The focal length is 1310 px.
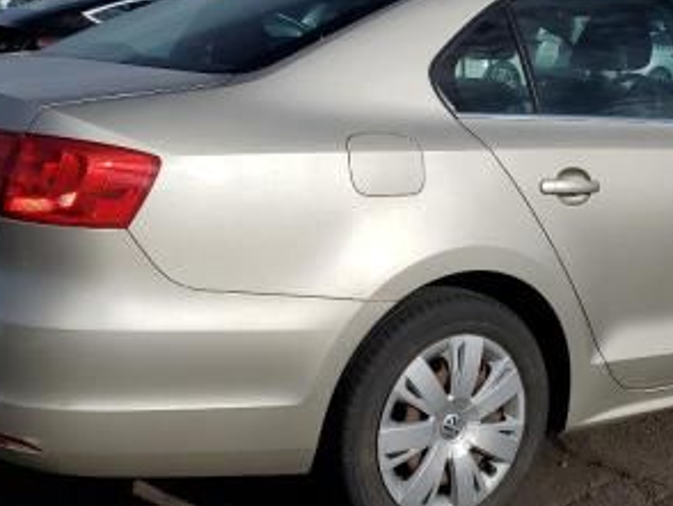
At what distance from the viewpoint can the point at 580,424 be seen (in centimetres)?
382

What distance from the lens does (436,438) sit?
3470 mm

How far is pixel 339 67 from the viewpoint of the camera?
340 cm

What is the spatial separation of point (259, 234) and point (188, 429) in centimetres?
50

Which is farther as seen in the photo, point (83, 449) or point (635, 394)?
point (635, 394)

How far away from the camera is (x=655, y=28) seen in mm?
4105

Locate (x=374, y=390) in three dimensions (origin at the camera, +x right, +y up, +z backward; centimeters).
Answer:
(10, -35, -332)

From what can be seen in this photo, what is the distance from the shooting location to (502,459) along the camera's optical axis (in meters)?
3.61

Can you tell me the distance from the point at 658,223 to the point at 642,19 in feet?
2.34

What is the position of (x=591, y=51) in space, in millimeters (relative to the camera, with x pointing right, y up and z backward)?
(772, 610, -3915)

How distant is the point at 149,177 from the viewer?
304 centimetres

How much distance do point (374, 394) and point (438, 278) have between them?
1.12 feet

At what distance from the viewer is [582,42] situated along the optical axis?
3.90 meters

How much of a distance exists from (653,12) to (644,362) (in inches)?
44.4

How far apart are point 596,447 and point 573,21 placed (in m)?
1.46

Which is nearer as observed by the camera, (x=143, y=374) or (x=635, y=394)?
(x=143, y=374)

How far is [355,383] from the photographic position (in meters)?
3.31

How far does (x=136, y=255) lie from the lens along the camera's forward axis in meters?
3.03

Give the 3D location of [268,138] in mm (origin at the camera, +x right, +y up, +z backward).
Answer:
(-161, 275, -3171)

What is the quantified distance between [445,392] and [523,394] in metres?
0.28

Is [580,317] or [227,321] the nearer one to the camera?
[227,321]
